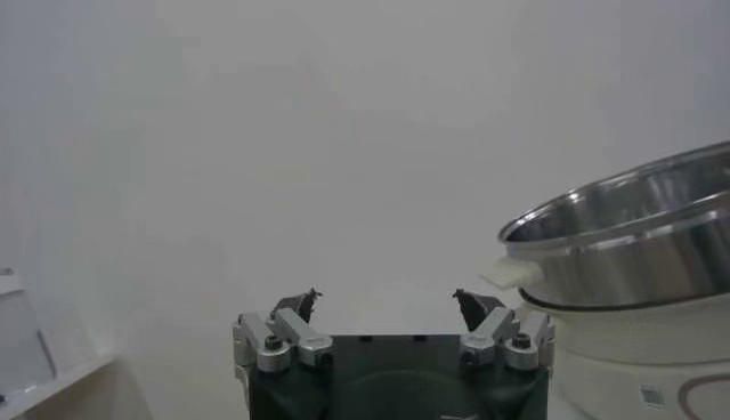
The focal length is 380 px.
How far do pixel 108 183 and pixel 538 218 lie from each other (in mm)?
686

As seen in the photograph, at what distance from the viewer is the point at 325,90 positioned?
639mm

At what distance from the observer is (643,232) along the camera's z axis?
29.1 cm

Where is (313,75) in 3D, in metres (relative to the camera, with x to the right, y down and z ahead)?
(-0.091, -0.230, 0.634)

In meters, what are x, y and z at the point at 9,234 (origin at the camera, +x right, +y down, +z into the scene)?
(-0.599, 0.038, 0.623)

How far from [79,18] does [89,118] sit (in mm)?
154

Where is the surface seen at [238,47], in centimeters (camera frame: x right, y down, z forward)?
(-21.2, -27.1, 61.7)

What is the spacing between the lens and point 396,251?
2.239 feet

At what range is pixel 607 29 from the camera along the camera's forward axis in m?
0.699

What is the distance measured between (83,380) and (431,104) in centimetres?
77.8

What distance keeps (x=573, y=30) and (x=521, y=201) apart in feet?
1.094

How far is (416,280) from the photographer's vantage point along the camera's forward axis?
690 mm

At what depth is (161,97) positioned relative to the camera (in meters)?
0.616

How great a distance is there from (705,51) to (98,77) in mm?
1093

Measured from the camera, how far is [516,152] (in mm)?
692

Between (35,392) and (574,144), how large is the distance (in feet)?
3.203

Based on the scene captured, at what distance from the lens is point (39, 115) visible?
605mm

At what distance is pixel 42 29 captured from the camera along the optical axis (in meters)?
0.589
